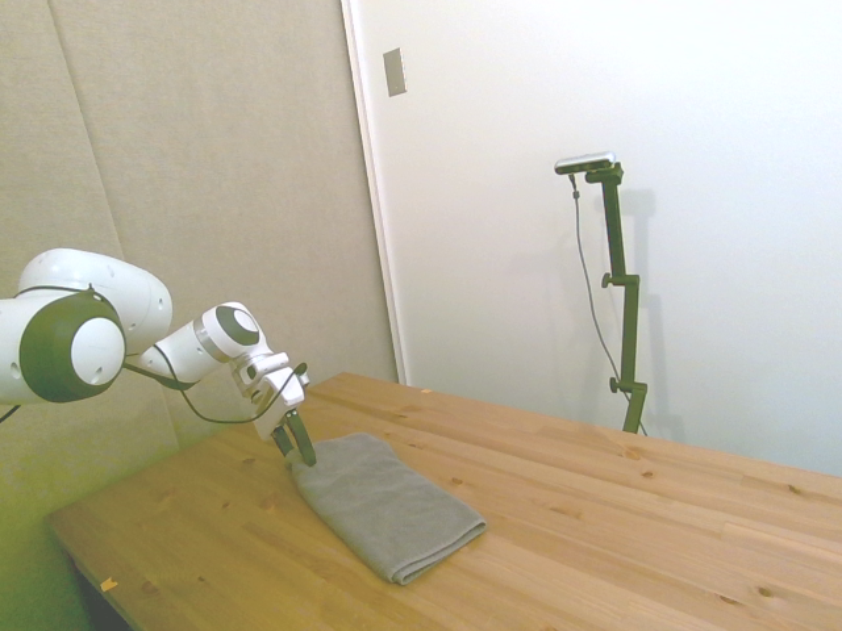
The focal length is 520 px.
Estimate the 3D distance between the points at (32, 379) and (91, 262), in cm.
17.4
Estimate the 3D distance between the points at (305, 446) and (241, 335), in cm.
22.3
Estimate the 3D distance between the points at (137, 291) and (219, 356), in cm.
26.1
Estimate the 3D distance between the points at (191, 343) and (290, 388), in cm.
18.1
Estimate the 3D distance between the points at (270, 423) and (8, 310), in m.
0.523
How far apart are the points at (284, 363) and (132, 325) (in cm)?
31.2
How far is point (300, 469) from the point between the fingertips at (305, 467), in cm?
3.4
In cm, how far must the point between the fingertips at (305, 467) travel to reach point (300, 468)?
3.4
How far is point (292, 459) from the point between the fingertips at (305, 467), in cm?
4.4
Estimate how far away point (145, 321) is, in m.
0.675
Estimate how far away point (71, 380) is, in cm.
50.2
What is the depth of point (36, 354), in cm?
48.1
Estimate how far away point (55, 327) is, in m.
0.491
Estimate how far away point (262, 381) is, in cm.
92.4
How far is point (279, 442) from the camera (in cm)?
98.0
